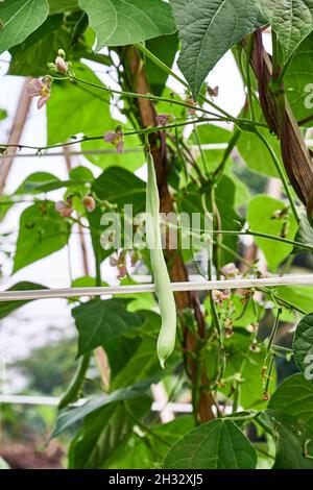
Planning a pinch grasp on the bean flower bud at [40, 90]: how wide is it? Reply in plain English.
0.6 inches, roughly.
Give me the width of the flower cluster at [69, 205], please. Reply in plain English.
Looks like 0.5 inches.
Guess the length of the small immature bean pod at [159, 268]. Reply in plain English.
It's about 4.8 inches long.
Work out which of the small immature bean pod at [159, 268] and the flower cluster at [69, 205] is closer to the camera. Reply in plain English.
The nearer one is the small immature bean pod.
